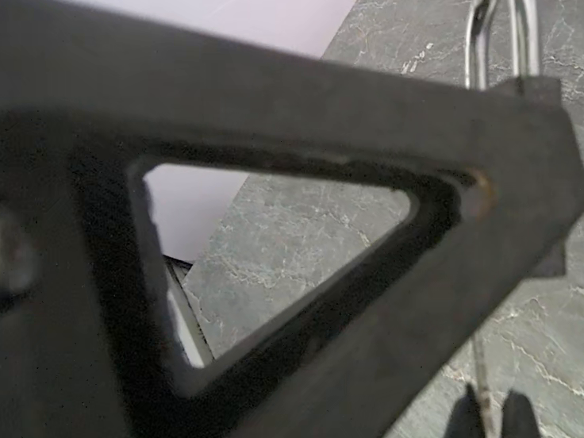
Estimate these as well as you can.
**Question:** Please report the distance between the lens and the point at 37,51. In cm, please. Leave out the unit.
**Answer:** 5.4

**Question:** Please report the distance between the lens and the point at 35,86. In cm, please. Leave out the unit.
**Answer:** 5.4

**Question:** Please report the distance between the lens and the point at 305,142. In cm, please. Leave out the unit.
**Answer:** 6.2

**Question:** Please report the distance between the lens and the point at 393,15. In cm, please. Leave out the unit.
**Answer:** 49.2

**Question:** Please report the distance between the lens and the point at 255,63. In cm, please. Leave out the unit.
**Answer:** 6.0

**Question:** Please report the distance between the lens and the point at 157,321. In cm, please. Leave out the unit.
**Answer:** 10.1

